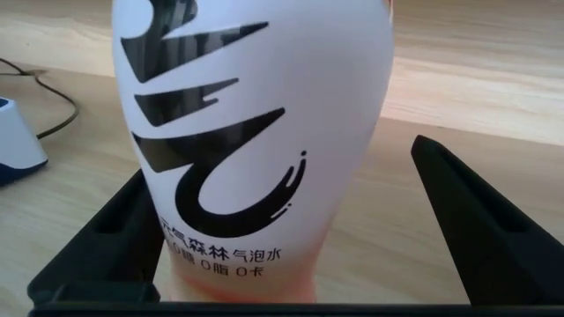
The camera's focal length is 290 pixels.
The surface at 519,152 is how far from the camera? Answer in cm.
around 34.0 centimeters
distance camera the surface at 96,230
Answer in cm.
around 7.5 centimeters
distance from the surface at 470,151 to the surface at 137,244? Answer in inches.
around 14.9 inches
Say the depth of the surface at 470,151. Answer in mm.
around 343 millimeters
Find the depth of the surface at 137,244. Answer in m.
around 0.077 meters
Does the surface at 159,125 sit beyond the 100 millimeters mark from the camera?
nope
